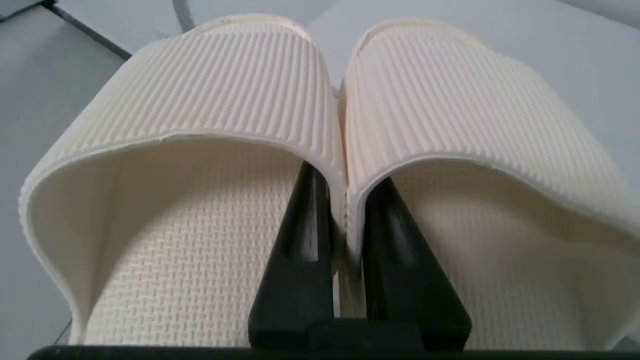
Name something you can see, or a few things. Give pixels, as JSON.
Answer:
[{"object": "slippers", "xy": [190, 110]}]

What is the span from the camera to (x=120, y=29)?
0.85 metres
